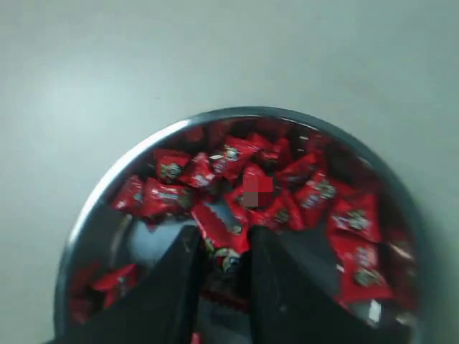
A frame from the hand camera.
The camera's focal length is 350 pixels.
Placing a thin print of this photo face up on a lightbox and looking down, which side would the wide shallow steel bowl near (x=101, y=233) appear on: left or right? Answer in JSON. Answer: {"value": "left"}
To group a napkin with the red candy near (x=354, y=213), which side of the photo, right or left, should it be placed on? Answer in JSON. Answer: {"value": "right"}
